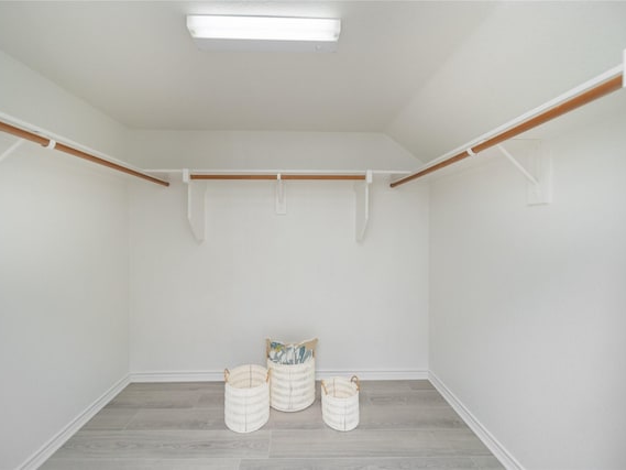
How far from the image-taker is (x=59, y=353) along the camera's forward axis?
1682 millimetres

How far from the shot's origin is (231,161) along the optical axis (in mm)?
2455

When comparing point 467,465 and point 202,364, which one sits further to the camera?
point 202,364

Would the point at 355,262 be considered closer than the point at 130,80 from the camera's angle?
No

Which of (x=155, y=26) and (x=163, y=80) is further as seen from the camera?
(x=163, y=80)

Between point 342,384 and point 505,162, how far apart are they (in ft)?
5.58

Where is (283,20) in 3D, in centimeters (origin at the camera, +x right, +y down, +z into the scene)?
(-11, -81, 116)

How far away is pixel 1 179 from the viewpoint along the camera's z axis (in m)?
1.36

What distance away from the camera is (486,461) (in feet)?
5.40

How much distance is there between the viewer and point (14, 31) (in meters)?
1.21

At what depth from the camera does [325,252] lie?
2516 mm

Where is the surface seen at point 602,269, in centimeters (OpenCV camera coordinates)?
(107, 13, 117)

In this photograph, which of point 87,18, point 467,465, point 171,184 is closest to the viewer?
point 87,18

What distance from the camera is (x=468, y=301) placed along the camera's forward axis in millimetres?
2005

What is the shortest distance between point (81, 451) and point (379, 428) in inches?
66.5

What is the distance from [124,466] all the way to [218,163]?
1.99 metres

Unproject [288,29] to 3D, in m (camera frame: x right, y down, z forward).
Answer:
(-0.10, -0.80, 1.18)

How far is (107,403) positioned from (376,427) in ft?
6.05

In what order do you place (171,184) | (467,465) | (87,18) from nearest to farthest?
(87,18)
(467,465)
(171,184)

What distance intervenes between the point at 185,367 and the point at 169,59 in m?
2.19

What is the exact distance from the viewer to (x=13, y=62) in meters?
1.40

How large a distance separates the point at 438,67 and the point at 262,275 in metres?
1.82

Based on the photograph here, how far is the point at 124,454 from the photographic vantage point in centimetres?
164
